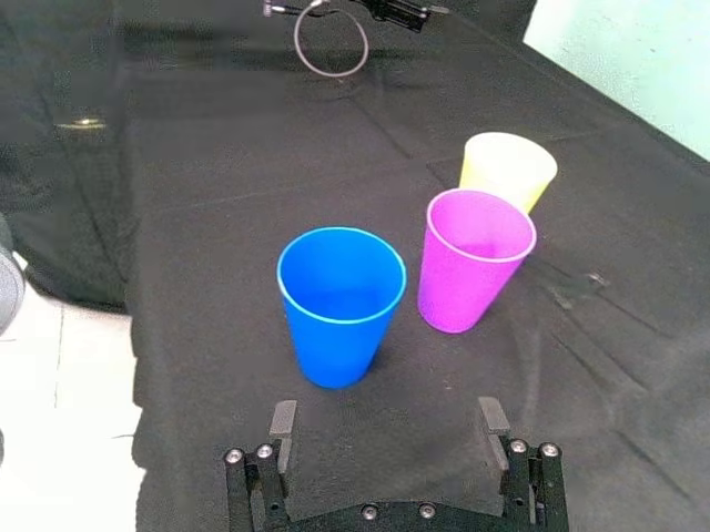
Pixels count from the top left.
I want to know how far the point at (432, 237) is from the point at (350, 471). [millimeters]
approximately 136 mm

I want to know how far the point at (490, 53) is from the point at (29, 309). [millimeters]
approximately 1197 mm

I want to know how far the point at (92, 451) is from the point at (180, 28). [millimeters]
approximately 720 mm

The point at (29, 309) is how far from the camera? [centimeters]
approximately 109.1 cm

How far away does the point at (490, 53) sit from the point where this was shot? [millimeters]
approximately 657 mm

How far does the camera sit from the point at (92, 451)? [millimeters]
approximately 775 mm

